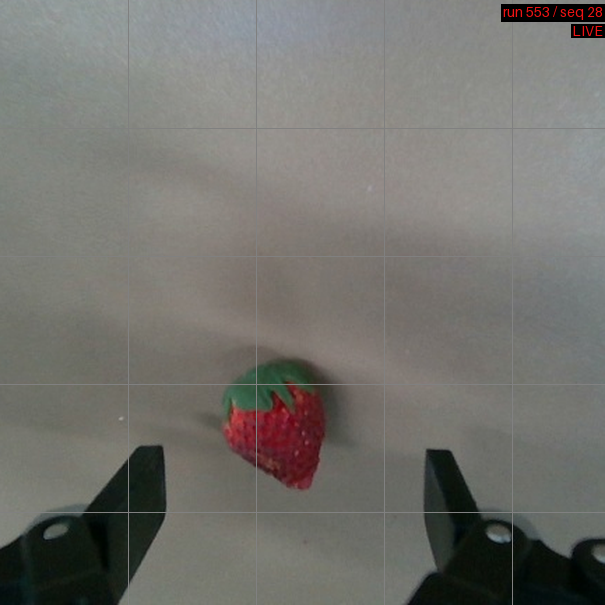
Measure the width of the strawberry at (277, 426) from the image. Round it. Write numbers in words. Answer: Three centimetres.
